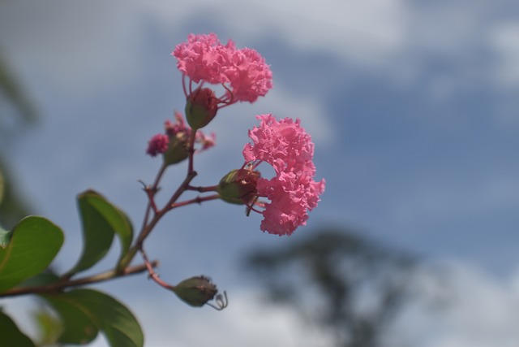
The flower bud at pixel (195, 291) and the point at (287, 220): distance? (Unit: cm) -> 4.4 cm
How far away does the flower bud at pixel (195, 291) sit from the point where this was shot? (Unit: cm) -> 32.0 cm
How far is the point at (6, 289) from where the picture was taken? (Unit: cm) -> 32.3 cm
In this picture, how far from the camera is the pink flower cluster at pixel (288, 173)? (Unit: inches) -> 11.7 in
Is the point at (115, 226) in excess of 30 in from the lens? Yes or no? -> No
